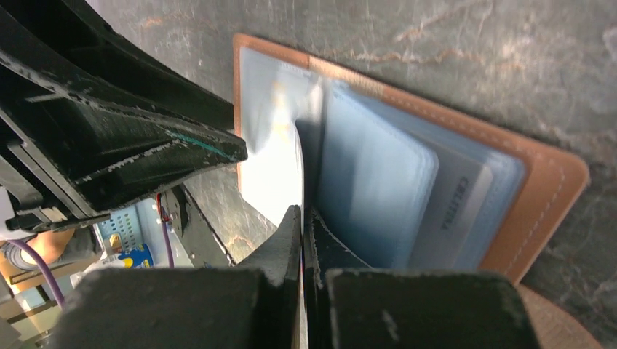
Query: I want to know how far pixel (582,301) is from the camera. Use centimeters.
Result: 8.0 cm
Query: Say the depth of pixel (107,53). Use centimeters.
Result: 15.3 cm
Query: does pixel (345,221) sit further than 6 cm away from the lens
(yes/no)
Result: Yes
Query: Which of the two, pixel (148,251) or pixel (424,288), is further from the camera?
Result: Pixel (148,251)
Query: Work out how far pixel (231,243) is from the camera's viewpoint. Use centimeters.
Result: 28.5 cm
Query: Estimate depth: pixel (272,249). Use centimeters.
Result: 9.1 cm
